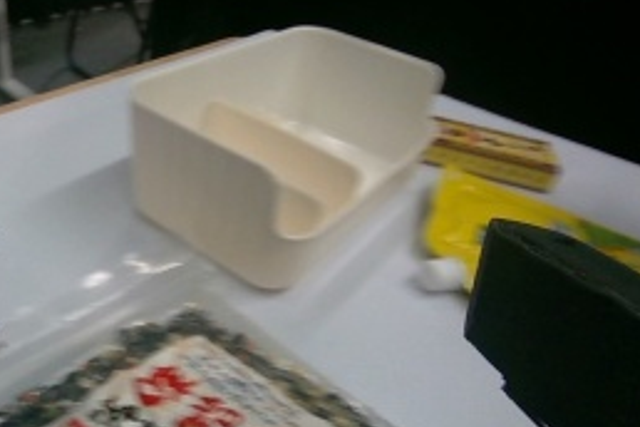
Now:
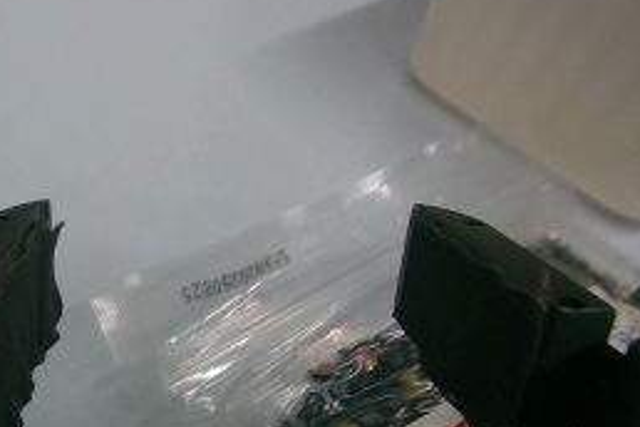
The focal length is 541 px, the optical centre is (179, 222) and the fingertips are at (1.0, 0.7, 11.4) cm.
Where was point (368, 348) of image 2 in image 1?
[29, 392]
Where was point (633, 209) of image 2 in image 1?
[264, 282]
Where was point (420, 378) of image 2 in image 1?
[52, 404]
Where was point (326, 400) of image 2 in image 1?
out of view
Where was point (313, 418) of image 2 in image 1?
out of view
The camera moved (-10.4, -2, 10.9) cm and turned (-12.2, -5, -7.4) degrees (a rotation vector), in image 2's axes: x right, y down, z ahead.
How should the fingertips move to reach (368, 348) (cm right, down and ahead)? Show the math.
Same point in image 1: (29, 392)
Lens distortion: small
Corrected for the turn = (29, 392) rotated by (12.2, 5, 7.4) degrees = (71, 253)
Parallax in x = 71 - 368 = -297 px
Pixels from centre = 71 - 179 = -108 px
Depth = (focal length * move right - pixels from centre * move ahead) / parallax = (541 * (-10.4) - (-108) * 10.9) / (-297) = (-5626.4 - (-1177.2)) / (-297) = -4449.2 / (-297) = 15.0 cm
Right of the camera = (x - centre x) * depth / focal length = (368 - 179) * 15.0 / 541 = 5.2 cm
Down from the camera = (y - centre y) * depth / focal length = (348 - 222) * 15.0 / 541 = 3.5 cm
From the fingertips = (right, down, depth) - fingertips = (5.2, 3.5, 15.0) - (1.0, 0.7, 11.4) = (4.2, 2.8, 3.6) cm
Between the fingers? no
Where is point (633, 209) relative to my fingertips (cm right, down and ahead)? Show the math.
Same point in image 1: (264, 282)
Lens distortion: small
Corrected for the turn = (264, 282) rotated by (12.2, 5, 7.4) degrees = (312, 180)
Parallax in x = 312 - 633 = -321 px
Pixels from centre = 312 - 179 = 133 px
Depth = (focal length * move right - pixels from centre * move ahead) / parallax = (541 * (-10.4) - 133 * 10.9) / (-321) = (-5626.4 - 1449.7) / (-321) = -7076.1 / (-321) = 22.0 cm
Right of the camera ~ 18.7 cm
Down from the camera ~ -0.5 cm
From the fingertips = (right, down, depth) - fingertips = (18.7, -0.5, 22.0) - (1.0, 0.7, 11.4) = (17.7, -1.2, 10.6) cm
Between the fingers? no
